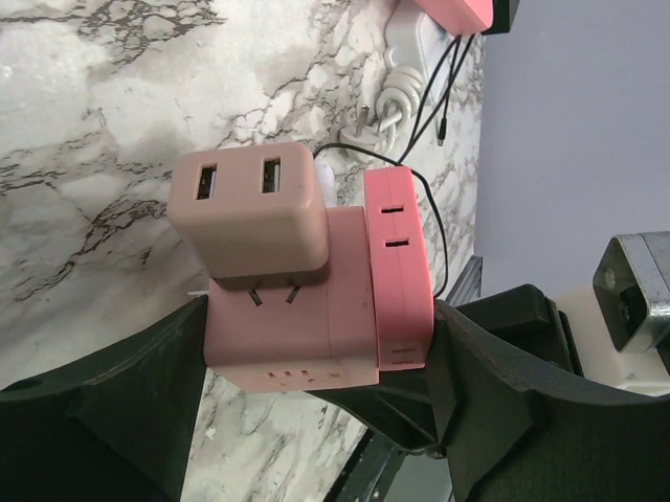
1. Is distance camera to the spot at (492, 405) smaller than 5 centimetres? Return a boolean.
false
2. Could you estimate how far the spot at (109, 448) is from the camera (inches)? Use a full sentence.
The z-distance from the camera to the spot at (109, 448) is 3.1 inches.
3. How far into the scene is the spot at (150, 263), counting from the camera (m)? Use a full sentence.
The estimated depth of the spot at (150, 263) from the camera is 0.176 metres.
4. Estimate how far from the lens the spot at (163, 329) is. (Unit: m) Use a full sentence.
The range from the camera to the spot at (163, 329) is 0.110 metres.
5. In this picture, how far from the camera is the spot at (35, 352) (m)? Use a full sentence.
The range from the camera to the spot at (35, 352) is 0.142 metres.
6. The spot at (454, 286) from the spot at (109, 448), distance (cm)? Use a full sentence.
The spot at (454, 286) and the spot at (109, 448) sit about 67.4 centimetres from each other.
